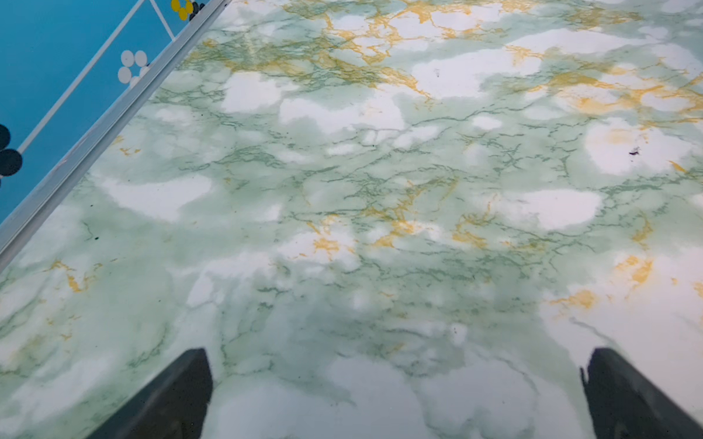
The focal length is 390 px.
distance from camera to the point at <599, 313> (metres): 0.167
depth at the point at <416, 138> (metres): 0.230
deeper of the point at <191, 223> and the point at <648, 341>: point at <191, 223>
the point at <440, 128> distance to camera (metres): 0.232
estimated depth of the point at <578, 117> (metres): 0.223
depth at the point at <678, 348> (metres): 0.156
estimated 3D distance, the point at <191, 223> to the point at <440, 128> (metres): 0.148
